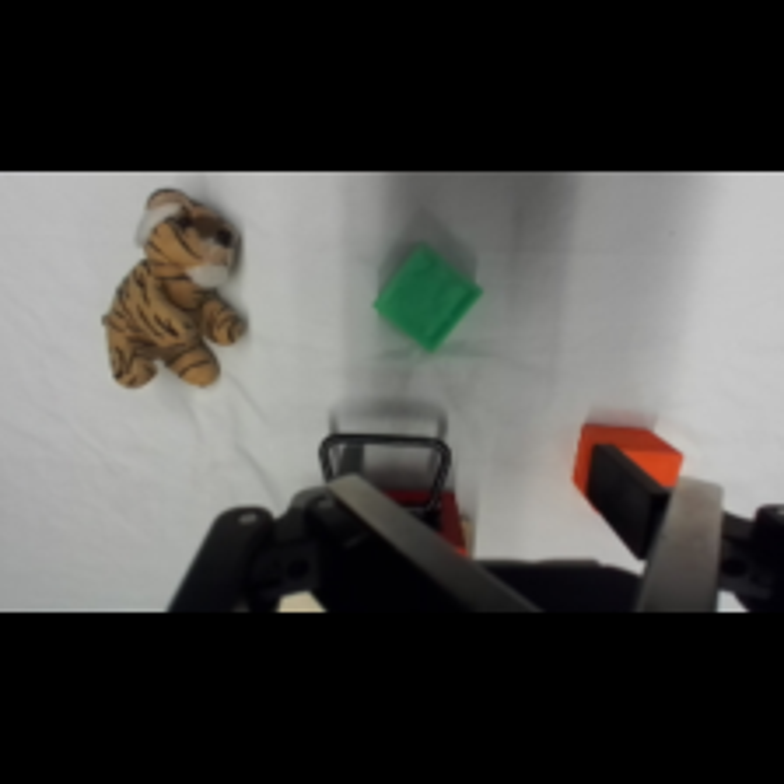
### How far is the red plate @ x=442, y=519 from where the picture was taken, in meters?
About 0.338 m.

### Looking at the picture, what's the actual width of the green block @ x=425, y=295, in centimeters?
About 5.6 cm.

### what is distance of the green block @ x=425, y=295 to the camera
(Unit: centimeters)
About 30.9 cm.

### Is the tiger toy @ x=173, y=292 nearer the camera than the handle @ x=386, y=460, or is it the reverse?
The tiger toy.

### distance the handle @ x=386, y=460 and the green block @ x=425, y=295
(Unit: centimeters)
About 15.5 cm.

